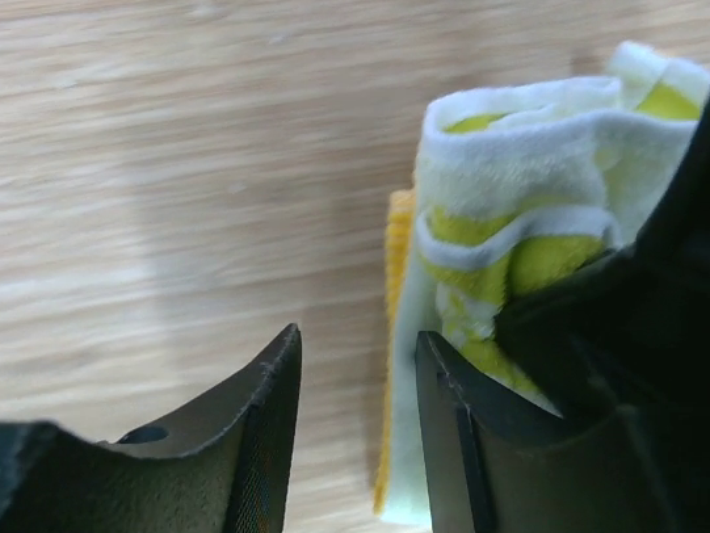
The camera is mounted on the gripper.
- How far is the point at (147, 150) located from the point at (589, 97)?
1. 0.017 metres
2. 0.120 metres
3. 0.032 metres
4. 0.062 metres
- 2. 0.120 metres
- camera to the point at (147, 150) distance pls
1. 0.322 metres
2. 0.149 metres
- 2. 0.149 metres
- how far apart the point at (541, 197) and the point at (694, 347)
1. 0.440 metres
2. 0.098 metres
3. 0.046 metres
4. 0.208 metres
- 3. 0.046 metres
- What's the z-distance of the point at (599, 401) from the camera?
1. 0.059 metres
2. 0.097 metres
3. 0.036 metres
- 2. 0.097 metres
